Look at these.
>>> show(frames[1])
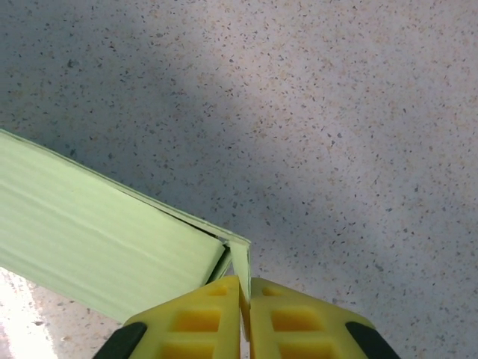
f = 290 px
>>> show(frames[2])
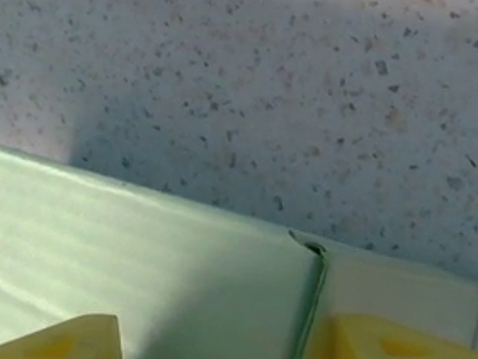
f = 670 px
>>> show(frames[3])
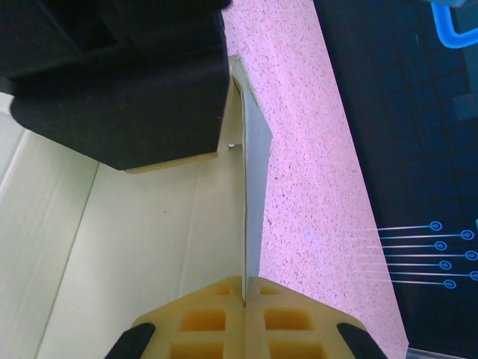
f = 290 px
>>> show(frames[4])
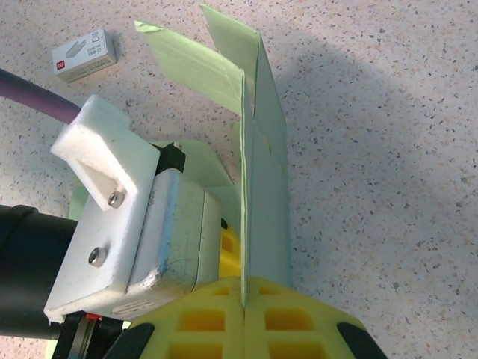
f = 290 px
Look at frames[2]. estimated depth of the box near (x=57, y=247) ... 11.1 cm
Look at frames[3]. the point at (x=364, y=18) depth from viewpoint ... 44.0 cm
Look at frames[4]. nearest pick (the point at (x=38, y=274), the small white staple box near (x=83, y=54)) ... The point at (x=38, y=274)
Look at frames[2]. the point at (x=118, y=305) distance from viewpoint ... 10.2 cm
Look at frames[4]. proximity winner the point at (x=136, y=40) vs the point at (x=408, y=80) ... The point at (x=408, y=80)
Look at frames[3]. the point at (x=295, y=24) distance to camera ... 39.2 cm
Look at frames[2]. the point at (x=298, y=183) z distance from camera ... 20.8 cm
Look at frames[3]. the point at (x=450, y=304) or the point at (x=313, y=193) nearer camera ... The point at (x=313, y=193)
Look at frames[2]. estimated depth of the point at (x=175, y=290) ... 9.8 cm
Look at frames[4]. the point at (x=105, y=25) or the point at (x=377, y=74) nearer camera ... The point at (x=377, y=74)
